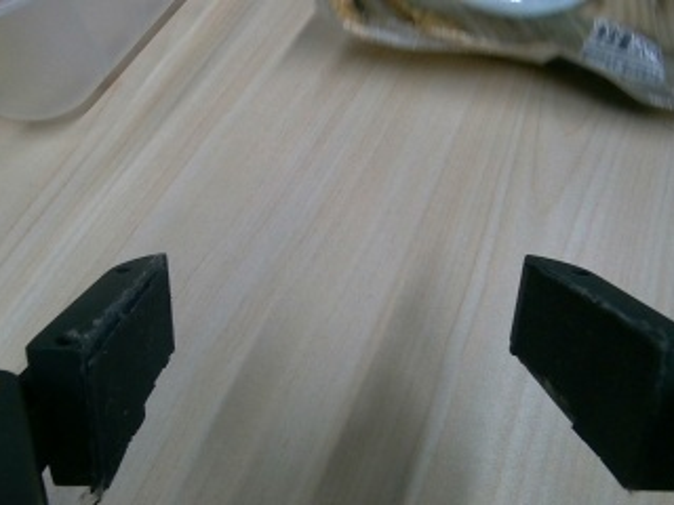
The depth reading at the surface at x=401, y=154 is 0.17 m.
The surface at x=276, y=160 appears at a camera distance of 0.16 m.
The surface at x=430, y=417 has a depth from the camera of 0.13 m.
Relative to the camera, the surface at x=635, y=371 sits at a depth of 0.07 m.
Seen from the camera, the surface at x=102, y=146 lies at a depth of 0.16 m.
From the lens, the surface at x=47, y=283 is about 0.13 m away.
